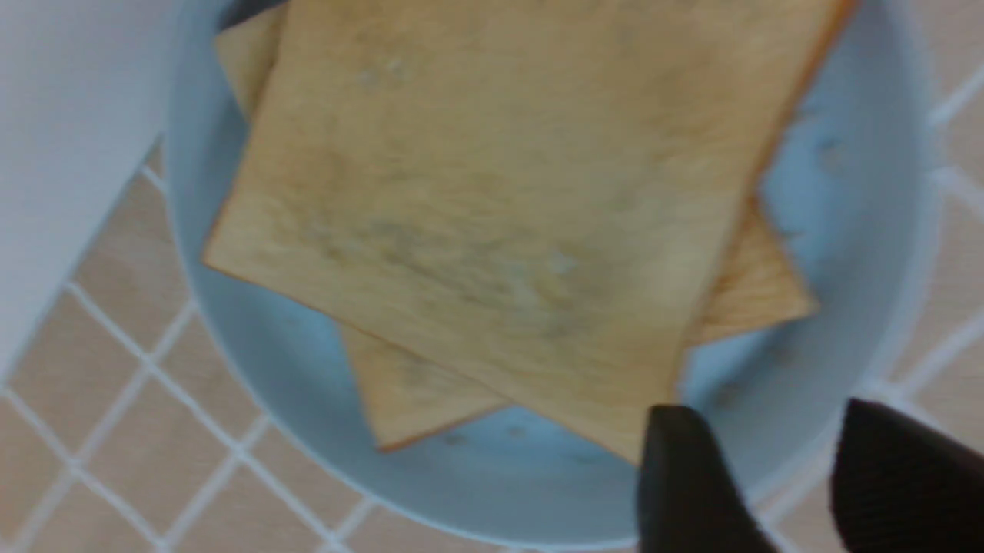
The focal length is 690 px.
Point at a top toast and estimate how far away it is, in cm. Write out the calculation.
Location: (499, 193)
Endpoints: (285, 27), (734, 228)
Size in the image = √((734 - 285)² + (228 - 27)²) = 492 px
True size ≈ 11.5 cm
Distance from the camera = focal length · true size / size in the image = 690 · 11.5 / 492 = 16.1 cm
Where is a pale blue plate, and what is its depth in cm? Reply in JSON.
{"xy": [846, 193], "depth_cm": 16.8}
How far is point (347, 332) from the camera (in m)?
0.18
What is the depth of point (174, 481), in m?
0.22
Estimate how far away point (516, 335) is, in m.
0.16
